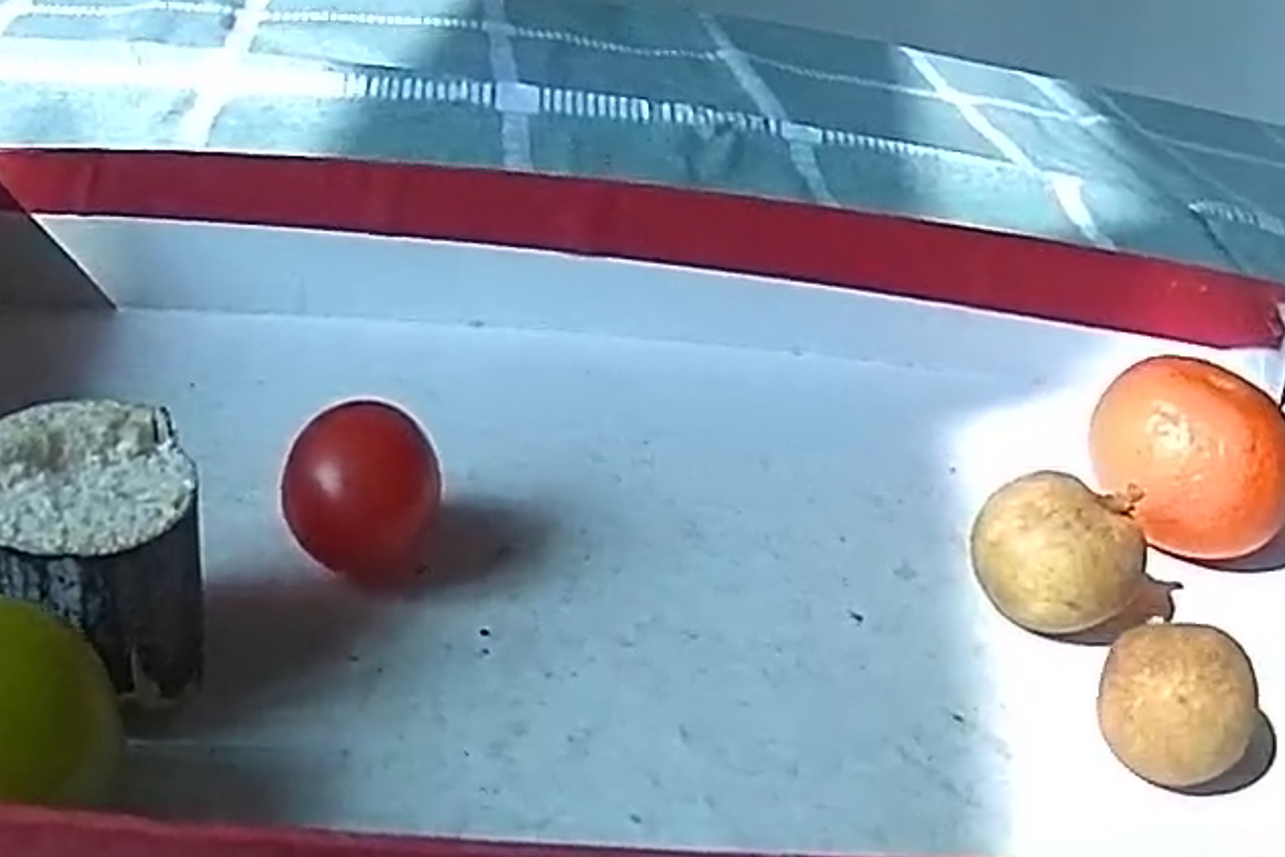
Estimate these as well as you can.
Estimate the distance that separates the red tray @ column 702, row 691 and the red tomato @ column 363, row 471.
2.4 in
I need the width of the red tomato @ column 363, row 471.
1.0 in
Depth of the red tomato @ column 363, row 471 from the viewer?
8.9 in
